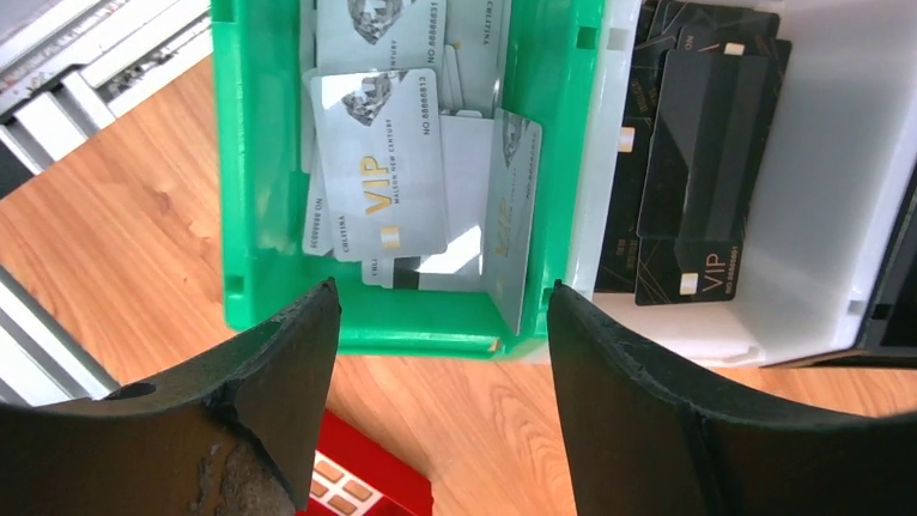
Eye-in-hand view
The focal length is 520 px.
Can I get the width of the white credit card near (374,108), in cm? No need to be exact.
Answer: 5 cm
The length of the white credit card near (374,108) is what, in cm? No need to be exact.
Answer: 8 cm
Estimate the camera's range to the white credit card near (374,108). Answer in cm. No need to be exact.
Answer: 22 cm
